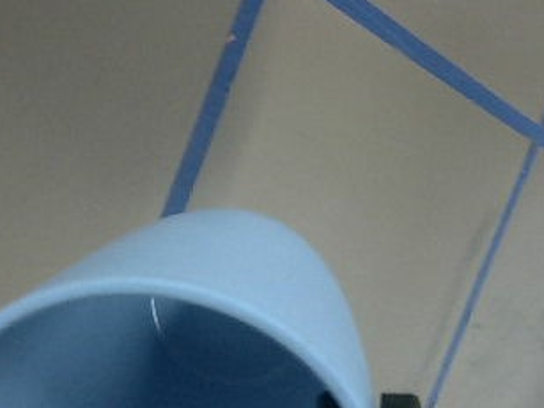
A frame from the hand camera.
Q1. Camera-to-pixel (442, 290) range? Round it.
A1. Estimated at 45 cm.

Q2. Camera-to-pixel (521, 126) range? Round it.
A2. Estimated at 45 cm.

Q3. Camera-to-pixel (103, 41) range? Round it.
A3. Estimated at 26 cm.

Q4. Camera-to-pixel (539, 183) range? Round it.
A4. Estimated at 49 cm.

Q5. Camera-to-pixel (272, 16) range? Round it.
A5. Estimated at 30 cm.

Q6. Camera-to-pixel (29, 73) range? Round it.
A6. Estimated at 25 cm.

Q7. From the camera, how far is pixel (179, 59)? Round it.
A7. Its depth is about 28 cm.

Q8. How much distance lies between pixel (272, 16) and pixel (442, 290), point to point? Round it.
A8. roughly 21 cm

